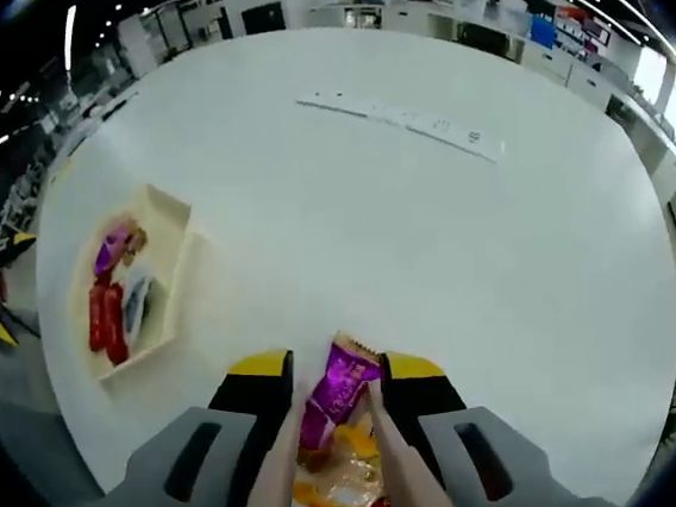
Estimate the camera's range to the tray at (167, 220). (Unit: inches) Leave out the unit.
8.8
Depth of the purple snack packet at (340, 387) from the viewer, in inches? Leave out the unit.
5.1
Could you figure out which of the worktop at (438, 218) and the point at (307, 74) is farther away?
point at (307, 74)
does the point at (168, 265) sit further than 3.1 in away from the lens
Answer yes or no.
yes
Ranking the point at (308, 193) and the point at (530, 370) by distance from the camera, which comes out farther?
point at (308, 193)
If I'm looking through this camera, how far away is the point at (141, 370), in inches? Leave out the unit.
6.1
How far is the purple snack packet at (340, 387) to the worktop at (438, 218), in inches? Leave out the unit.
6.0
